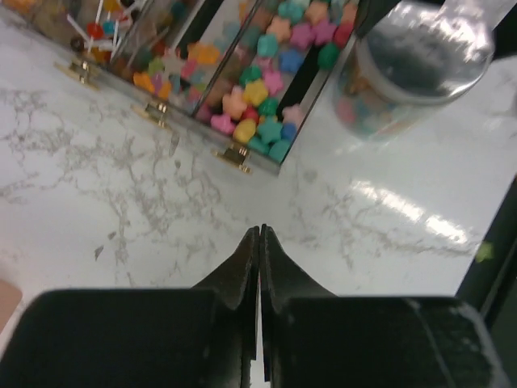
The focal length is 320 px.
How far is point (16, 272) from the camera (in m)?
0.299
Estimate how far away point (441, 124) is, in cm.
30.2
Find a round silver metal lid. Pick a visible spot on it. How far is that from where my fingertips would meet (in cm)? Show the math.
Where the fingertips would meet: pixel (259, 235), depth ≈ 14.9 cm
Round silver metal lid: pixel (426, 52), depth ≈ 20.0 cm
Ahead = object depth − fingertip depth = 20.0 − 14.9 = 5.1 cm
Right of the fingertips ≈ 10.6 cm
Down from the fingertips ≈ -10.9 cm
Total distance = √(ahead² + right² + down²) = √(5.1² + 10.6² + (-10.9)²) = 16.0 cm
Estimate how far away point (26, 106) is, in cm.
31.4
